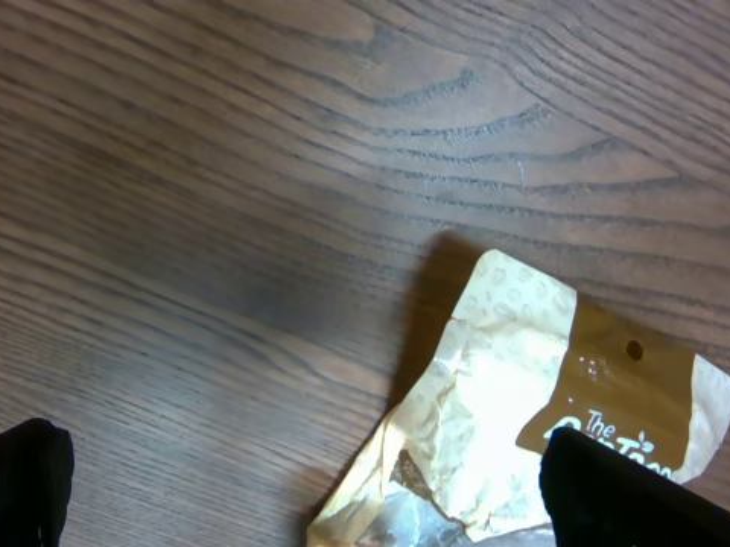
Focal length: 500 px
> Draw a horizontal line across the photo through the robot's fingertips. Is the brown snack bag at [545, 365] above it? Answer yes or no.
Yes.
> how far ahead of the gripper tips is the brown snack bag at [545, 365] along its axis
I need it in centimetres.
7.0 cm from the fingertips.
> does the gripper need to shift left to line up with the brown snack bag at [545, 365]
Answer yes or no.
no
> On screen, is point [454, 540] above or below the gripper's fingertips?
In the photo, point [454, 540] is below the gripper's fingertips.
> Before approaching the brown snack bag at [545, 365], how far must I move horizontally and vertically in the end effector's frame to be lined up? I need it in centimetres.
The gripper should go 8.6 cm to the right and 3.2 cm down.
